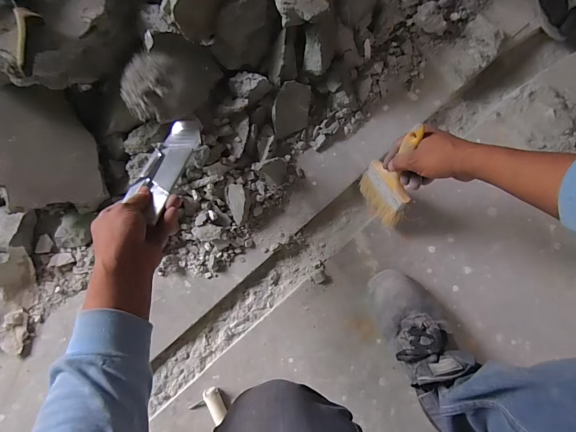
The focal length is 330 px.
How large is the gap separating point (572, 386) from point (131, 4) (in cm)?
78.1

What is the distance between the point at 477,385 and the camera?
351 mm

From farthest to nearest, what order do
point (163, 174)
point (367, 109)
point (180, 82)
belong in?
point (367, 109) → point (180, 82) → point (163, 174)

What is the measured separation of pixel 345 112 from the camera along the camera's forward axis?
64.3 centimetres

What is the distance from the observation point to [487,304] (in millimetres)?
595

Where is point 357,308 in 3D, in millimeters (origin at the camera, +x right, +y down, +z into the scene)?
(132, 175, 613)

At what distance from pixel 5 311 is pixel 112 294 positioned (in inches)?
18.36

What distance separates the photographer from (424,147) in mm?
439

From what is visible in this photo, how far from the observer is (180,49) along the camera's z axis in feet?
1.854

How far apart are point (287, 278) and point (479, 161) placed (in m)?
0.397

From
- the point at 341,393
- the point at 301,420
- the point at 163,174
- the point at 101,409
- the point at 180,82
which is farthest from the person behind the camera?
the point at 341,393

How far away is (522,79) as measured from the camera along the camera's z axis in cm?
64.5

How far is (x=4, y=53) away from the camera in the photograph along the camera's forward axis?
0.465 meters

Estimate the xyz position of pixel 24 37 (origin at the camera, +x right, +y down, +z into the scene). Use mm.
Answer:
(-359, -244, 456)

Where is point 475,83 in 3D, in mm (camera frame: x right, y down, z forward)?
(384, -271, 657)

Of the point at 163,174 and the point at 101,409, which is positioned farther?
the point at 163,174

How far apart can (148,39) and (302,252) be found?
45.5 cm

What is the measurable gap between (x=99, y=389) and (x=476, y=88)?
0.781 meters

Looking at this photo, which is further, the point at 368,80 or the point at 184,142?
the point at 368,80

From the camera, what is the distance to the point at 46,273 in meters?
0.646

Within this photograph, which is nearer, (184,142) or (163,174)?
(163,174)

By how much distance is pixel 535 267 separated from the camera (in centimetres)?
58.8

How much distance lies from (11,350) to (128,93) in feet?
1.742
